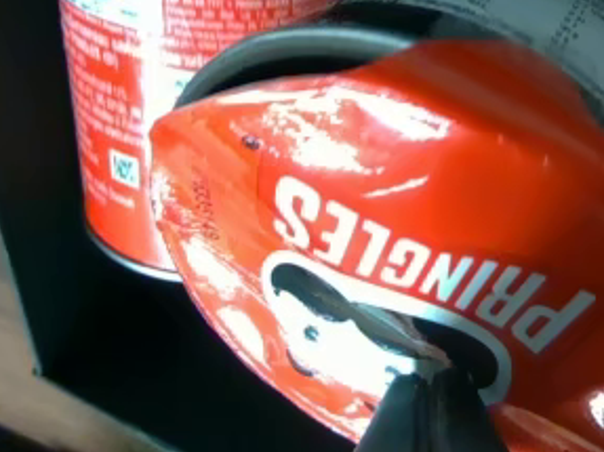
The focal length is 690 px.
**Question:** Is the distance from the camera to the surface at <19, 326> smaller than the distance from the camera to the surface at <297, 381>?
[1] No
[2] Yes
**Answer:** [1] No

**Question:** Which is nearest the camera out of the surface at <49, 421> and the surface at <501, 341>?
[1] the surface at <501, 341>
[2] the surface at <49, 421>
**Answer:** [1] the surface at <501, 341>

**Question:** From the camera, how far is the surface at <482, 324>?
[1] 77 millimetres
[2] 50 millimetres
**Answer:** [1] 77 millimetres

